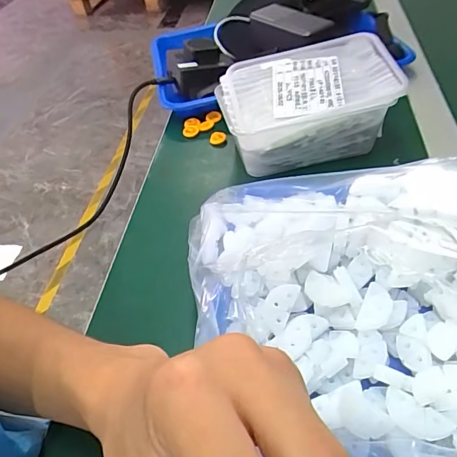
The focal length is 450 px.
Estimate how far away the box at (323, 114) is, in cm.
48.5
